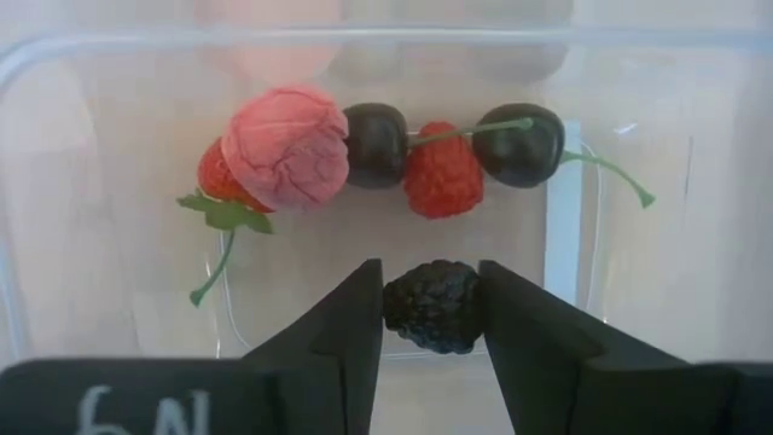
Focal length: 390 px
[request] Suppose both were swapped for identical balls at the same spots. Which ball would appear tinier, the pink berry at column 288, row 145 or the tupperware?
[A] the tupperware [B] the pink berry
[reply] A
[request] Sorting the red raspberry and the pink berry at column 288, row 145 by pixel x in descending order, which comes first, the pink berry at column 288, row 145 or the red raspberry?
[A] the pink berry [B] the red raspberry
[reply] B
[request] If something struck the tupperware on its left as seen in the photo, would the tupperware move toward the edge or the middle of the frame?
[A] the edge [B] the middle
[reply] B
[request] If I flick the tupperware sideways toward whichever left-or-right border of the image is farthest, does it go right or left?
[A] right [B] left
[reply] A
[request] Sliding the dark berry at column 434, row 307 away from the strawberry at column 219, row 181? Push it right or left, as the camera sees it?
[A] left [B] right
[reply] B
[request] From the camera's view, can you rule out the dark berry at column 434, row 307 being to the left of the strawberry at column 219, row 181?
[A] no [B] yes
[reply] B
